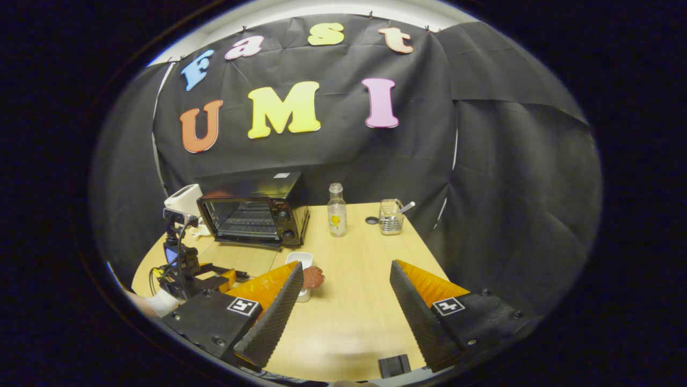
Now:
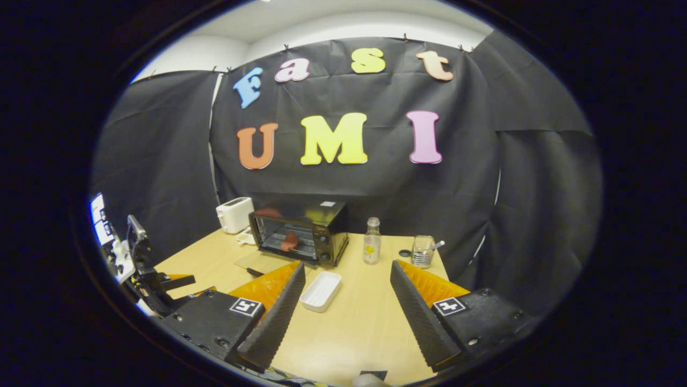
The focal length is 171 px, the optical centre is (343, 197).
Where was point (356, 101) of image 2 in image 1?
[308, 71]
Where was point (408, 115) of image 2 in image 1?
[363, 82]
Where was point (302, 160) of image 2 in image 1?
[250, 134]
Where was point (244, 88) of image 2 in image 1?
[191, 71]
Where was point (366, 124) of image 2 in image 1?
[318, 92]
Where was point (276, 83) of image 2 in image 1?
[225, 60]
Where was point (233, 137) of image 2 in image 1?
[176, 122]
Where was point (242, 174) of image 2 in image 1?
[187, 160]
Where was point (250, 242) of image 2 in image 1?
[205, 233]
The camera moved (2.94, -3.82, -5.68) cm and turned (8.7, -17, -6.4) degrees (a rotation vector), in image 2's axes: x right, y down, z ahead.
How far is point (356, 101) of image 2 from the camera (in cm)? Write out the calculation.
Match in image 1: (308, 71)
Lens distortion: too large to triangulate
Depth ≈ 75.9 cm
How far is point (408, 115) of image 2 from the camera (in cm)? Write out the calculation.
Match in image 1: (363, 82)
Lens distortion: too large to triangulate
Depth ≈ 70.3 cm
